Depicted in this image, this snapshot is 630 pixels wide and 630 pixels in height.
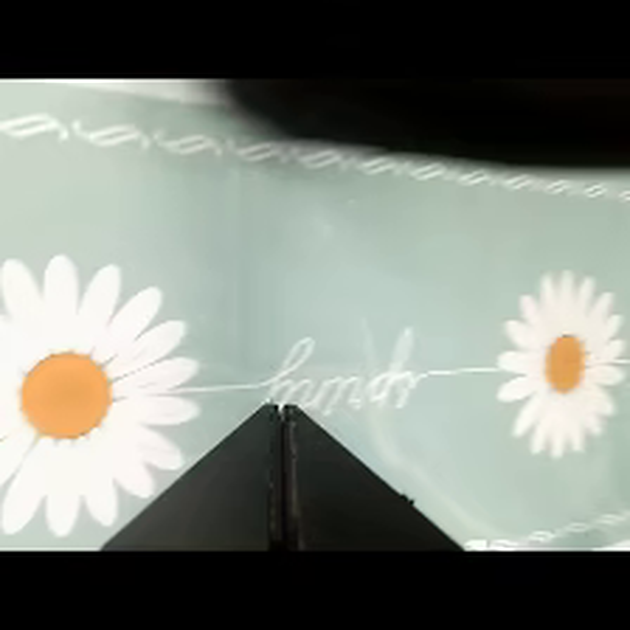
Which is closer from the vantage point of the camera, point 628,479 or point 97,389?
point 97,389

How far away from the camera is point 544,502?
1.453 ft

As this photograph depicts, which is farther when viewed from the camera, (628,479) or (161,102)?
(628,479)

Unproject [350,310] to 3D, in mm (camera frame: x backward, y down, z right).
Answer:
(-358, -8, 30)

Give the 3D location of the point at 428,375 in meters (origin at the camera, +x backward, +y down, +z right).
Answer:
(-0.387, 0.028, 0.077)

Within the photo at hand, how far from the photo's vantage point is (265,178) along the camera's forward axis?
328mm

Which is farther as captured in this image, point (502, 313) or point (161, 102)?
point (502, 313)

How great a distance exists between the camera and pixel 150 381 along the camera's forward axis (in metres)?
0.307

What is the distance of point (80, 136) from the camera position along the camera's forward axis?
285 mm

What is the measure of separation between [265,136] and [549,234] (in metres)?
0.206

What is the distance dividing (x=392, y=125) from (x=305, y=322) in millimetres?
118

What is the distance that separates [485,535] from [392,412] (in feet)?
0.367

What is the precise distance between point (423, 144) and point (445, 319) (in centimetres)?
9.9

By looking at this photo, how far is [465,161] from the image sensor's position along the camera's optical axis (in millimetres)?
390

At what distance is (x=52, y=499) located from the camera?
0.947ft

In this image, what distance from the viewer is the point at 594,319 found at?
0.455 metres

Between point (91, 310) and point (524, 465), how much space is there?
0.949 feet

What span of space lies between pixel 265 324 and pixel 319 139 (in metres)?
0.098

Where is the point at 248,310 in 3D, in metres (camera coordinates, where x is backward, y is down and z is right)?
(-0.329, -0.007, -0.022)

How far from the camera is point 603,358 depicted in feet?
1.518

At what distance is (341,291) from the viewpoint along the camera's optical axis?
0.354 metres
